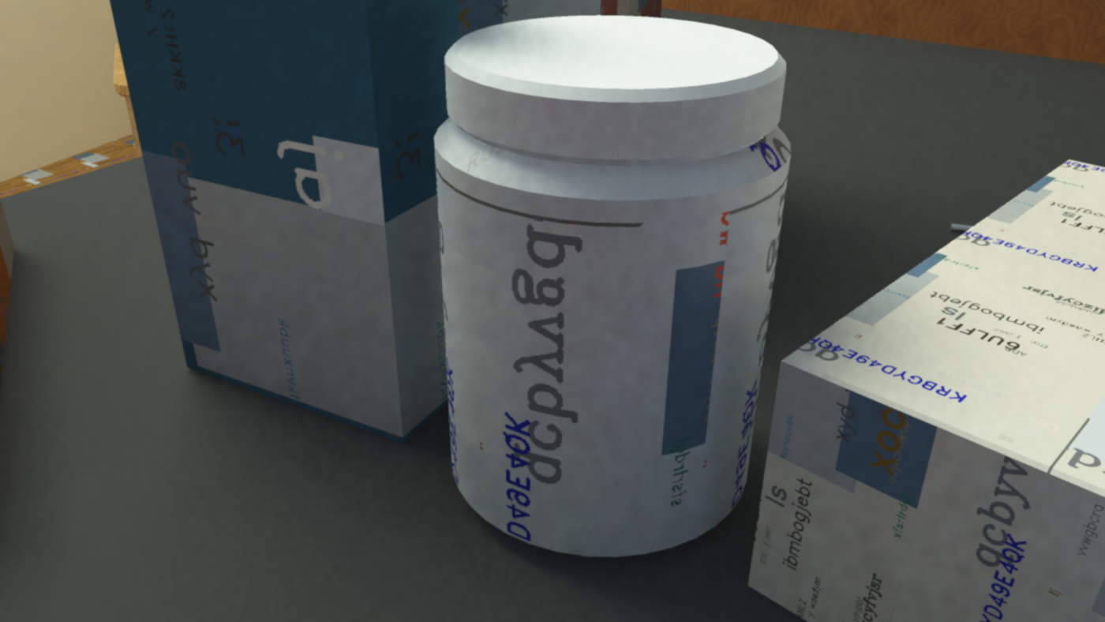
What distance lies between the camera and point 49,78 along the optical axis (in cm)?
266.2

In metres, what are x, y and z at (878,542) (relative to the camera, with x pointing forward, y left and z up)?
(0.187, -0.066, -0.047)

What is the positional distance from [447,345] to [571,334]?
4.5 cm

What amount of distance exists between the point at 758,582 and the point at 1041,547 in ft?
0.23

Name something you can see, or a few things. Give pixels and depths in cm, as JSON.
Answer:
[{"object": "jar", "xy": [608, 273], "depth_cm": 18.3}]

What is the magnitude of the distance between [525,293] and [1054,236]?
14.8 centimetres

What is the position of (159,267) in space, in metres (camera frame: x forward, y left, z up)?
(0.368, 0.157, 0.017)

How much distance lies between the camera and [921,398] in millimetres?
175

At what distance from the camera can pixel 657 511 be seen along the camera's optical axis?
0.21 metres

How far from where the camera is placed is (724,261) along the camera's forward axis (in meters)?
0.19

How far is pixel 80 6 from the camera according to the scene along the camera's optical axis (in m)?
2.71

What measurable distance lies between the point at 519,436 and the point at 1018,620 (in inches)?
4.13

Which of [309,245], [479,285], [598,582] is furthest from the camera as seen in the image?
[309,245]

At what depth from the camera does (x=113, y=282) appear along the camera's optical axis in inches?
14.00

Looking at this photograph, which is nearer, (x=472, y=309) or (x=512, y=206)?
(x=512, y=206)

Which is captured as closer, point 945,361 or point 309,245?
point 945,361

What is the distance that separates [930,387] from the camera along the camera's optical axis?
17.8 cm

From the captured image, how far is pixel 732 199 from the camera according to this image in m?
0.18
